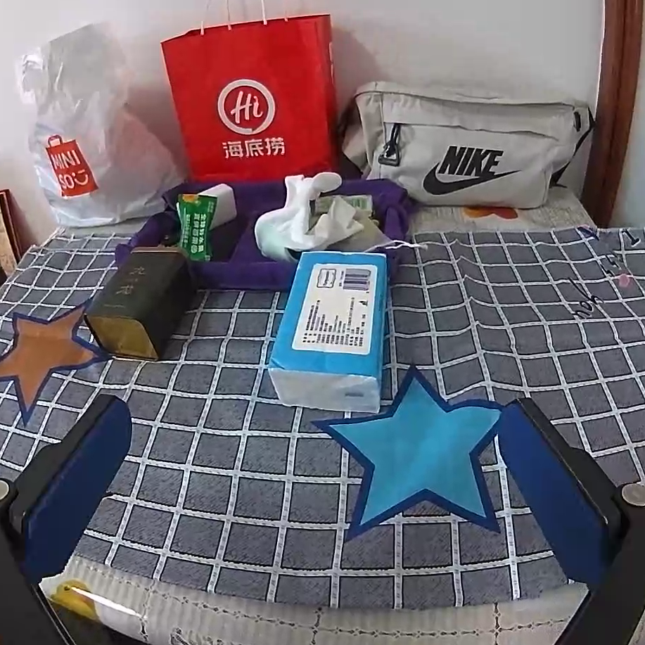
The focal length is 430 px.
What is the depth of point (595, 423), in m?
0.310
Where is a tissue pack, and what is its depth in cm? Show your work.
Position in the image: (328, 349)
Edges: (279, 327), (384, 334)
Size in the image = √((384 − 279)² + (334 − 327)²) = 105 px
Physical size ≈ 9.0 cm
Distance = focal length × physical size / size in the image = 430 × 9.0 / 105 = 36.9 cm
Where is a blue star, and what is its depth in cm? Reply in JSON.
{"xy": [418, 451], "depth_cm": 32.0}
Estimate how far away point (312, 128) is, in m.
0.595
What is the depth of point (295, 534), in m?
0.278
